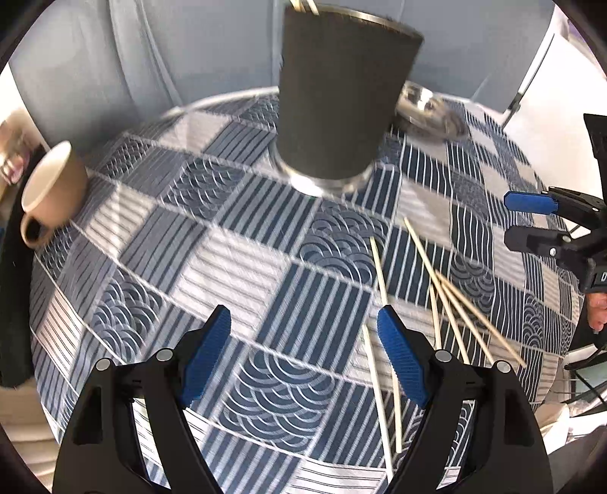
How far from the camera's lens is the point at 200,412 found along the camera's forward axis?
125 millimetres

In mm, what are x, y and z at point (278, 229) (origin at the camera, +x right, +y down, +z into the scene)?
(-21, -16, 197)

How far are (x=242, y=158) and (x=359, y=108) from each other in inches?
5.39

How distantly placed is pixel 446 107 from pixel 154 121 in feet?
1.552

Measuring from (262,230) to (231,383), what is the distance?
12.4 cm

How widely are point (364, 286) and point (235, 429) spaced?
0.149 m

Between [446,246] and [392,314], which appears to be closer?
[392,314]

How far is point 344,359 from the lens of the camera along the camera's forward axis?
15.5 cm

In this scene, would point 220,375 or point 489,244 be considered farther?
point 489,244

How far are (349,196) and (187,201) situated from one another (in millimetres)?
157

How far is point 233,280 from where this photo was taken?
0.570 ft

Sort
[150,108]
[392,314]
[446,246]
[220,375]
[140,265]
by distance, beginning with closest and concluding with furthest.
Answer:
[392,314] < [220,375] < [140,265] < [446,246] < [150,108]

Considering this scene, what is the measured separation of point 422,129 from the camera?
0.243 m

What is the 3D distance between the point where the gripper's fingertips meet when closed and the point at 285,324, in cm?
4.0

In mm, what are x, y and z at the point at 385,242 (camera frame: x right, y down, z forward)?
(74, -5, 202)

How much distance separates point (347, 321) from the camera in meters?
0.168

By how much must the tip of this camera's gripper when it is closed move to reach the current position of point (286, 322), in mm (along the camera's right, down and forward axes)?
(-12, 19, 34)

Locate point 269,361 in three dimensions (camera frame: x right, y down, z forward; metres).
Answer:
(-0.024, 0.080, 0.150)

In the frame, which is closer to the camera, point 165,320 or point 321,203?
point 165,320

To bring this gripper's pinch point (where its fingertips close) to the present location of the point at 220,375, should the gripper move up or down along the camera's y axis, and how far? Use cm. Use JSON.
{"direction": "down", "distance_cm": 5.5}

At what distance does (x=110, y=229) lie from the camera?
0.179m

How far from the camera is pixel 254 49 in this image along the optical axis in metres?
0.224

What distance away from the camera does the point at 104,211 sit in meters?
0.186

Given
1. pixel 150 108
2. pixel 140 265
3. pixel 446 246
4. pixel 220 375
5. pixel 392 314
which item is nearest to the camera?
pixel 392 314

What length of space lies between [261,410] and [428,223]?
227mm

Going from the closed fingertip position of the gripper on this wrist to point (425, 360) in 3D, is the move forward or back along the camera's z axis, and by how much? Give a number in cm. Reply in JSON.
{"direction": "back", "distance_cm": 6.2}

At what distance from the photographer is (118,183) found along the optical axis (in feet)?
0.670
